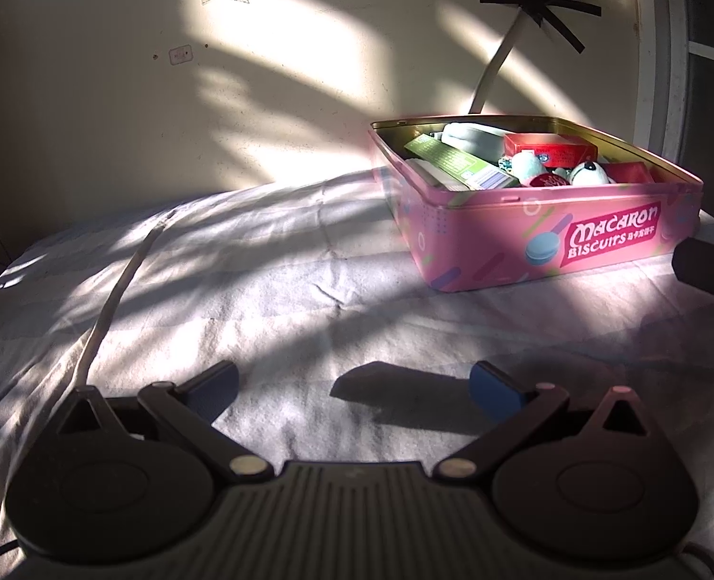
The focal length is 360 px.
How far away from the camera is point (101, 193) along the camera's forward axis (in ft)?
1.526

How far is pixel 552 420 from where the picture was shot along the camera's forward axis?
0.074 m

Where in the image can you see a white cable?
(108, 308)

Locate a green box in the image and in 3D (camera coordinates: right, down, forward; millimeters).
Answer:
(456, 163), at (93, -116, 306)

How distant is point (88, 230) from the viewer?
0.457 metres

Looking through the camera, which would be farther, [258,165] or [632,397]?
[258,165]

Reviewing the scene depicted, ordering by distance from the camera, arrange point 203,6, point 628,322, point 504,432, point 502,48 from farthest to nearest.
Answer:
point 502,48, point 203,6, point 628,322, point 504,432

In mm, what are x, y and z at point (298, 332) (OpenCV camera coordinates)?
(-37, 28, 226)

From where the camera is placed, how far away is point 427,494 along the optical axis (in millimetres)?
55

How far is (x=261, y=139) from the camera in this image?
1.508 ft

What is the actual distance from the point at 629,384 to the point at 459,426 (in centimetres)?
10.7

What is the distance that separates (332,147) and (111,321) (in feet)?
1.209

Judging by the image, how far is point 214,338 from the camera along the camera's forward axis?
229mm

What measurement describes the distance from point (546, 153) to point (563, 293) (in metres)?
0.147

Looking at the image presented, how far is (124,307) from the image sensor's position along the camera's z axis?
27.0 centimetres

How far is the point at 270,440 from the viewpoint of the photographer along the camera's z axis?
0.165 meters

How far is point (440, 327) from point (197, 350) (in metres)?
0.161

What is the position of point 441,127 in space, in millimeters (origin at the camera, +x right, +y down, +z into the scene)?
(121, -231, 461)

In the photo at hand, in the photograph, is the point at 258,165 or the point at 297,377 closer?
the point at 297,377
